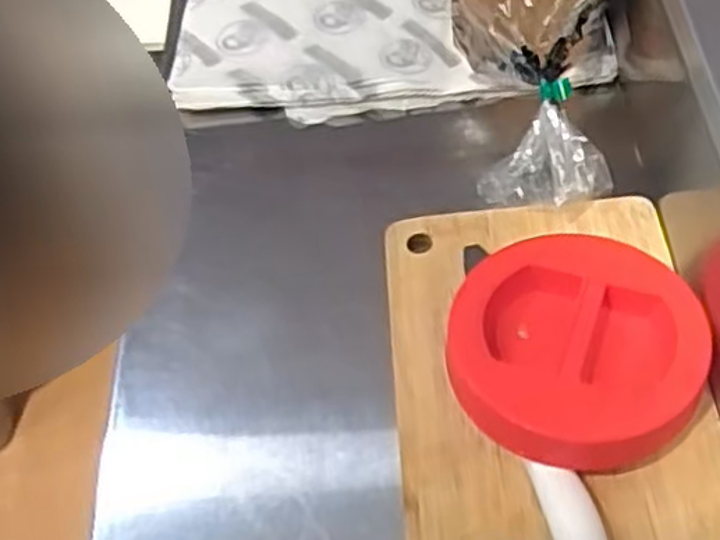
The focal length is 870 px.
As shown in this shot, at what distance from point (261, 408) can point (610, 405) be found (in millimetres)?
225

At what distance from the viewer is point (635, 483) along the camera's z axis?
517 mm

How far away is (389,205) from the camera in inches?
26.41

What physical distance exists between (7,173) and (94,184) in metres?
0.128

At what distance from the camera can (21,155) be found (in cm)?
152.5

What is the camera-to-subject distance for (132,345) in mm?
615

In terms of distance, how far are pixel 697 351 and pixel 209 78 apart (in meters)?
0.449

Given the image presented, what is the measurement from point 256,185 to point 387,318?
0.529ft

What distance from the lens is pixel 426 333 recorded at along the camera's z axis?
58.5cm

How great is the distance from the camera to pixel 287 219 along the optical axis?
68.0cm

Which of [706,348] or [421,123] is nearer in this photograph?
[706,348]

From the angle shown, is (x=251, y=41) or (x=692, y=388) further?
(x=251, y=41)

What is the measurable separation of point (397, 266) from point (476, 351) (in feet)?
0.374

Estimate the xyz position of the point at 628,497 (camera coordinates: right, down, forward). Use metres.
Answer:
(0.163, 0.138, 0.512)

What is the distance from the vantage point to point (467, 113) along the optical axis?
2.365ft

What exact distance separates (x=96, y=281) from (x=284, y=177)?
90.9 centimetres

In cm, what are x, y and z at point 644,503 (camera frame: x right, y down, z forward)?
(17.1, 14.1, 50.9)

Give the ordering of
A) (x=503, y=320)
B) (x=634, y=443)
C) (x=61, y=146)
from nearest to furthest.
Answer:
(x=634, y=443), (x=503, y=320), (x=61, y=146)

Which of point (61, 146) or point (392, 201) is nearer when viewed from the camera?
point (392, 201)

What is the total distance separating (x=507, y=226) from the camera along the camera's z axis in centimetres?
63.1

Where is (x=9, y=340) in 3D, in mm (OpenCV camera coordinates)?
(-539, 109, 1578)

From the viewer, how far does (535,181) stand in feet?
2.081

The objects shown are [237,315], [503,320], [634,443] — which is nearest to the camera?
[634,443]
